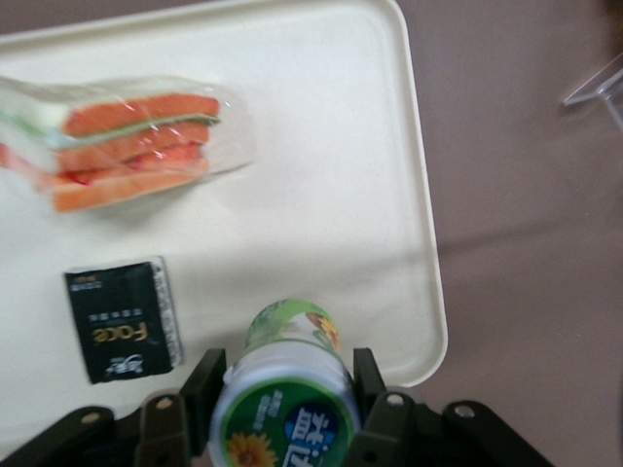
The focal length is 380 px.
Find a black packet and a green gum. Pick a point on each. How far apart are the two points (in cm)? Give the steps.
Black packet: at (125, 318), depth ≈ 23.2 cm
Green gum: at (286, 388), depth ≈ 12.2 cm
Difference in the image plane ≈ 10.9 cm
Depth difference = 23.2 - 12.2 = 11.0 cm
Distance = √(difference in the image plane² + depth difference²) = √(10.9² + 11.0²) = 15.5 cm
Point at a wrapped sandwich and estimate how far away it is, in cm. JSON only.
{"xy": [127, 146], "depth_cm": 17.4}
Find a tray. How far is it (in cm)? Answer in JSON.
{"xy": [322, 126], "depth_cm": 24.7}
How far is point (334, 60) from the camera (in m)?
0.243
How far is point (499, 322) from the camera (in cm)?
27.0
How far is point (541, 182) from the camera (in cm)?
25.9
